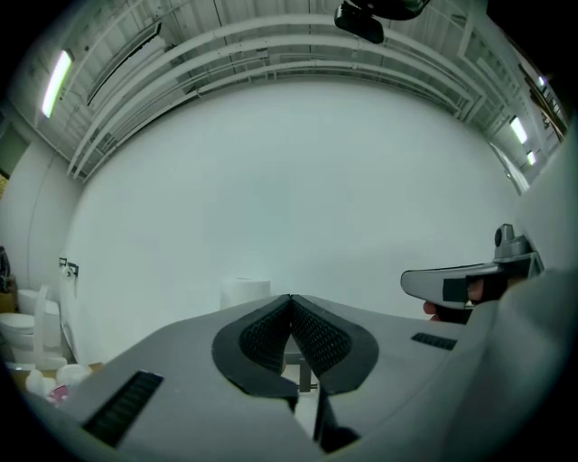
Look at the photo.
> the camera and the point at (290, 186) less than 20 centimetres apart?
no
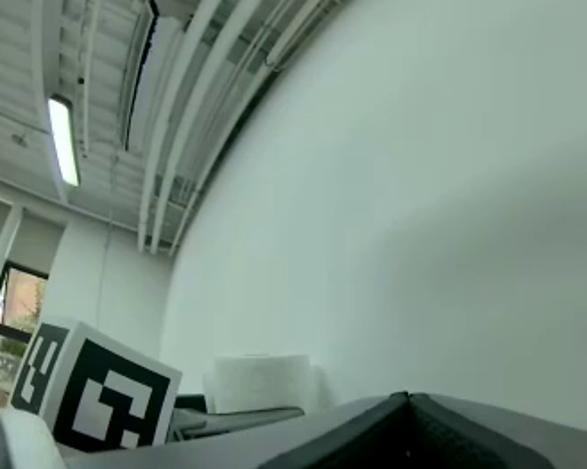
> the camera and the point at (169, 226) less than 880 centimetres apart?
yes
